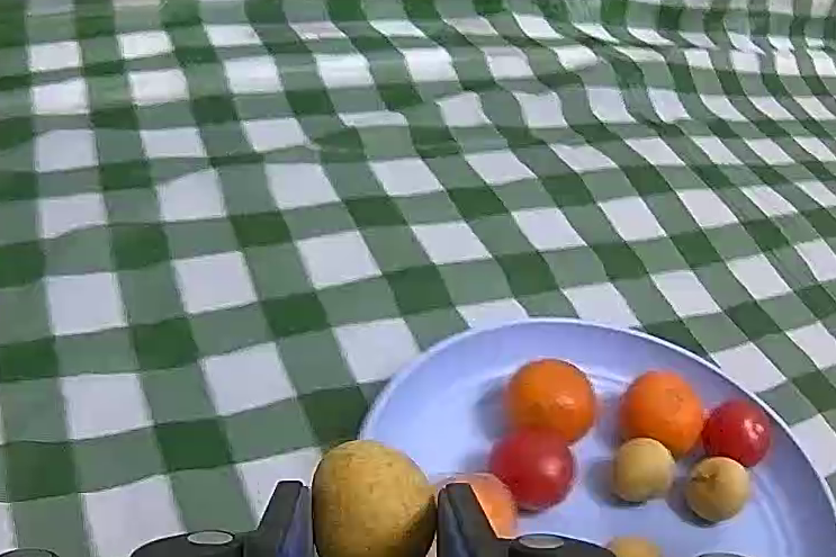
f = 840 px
If the arm picks up objects in order from the left of the image to the right, which does it grab first, the small red tomato near (529, 460) or the small pale yellow round fruit near (374, 501)?
the small pale yellow round fruit
If x runs from the photo's left edge rightward, is the small red tomato near (529, 460)'s x minus the small pale yellow round fruit near (374, 501)'s x negative?
no
If the small pale yellow round fruit near (374, 501) and the orange fruit near (548, 394) swapped places, would the small pale yellow round fruit near (374, 501) look smaller to the camera afterward?
yes
Moving at the same steady speed straight from the camera, which could the gripper reach first, the orange fruit near (548, 394) or the small pale yellow round fruit near (374, 501)?
the small pale yellow round fruit
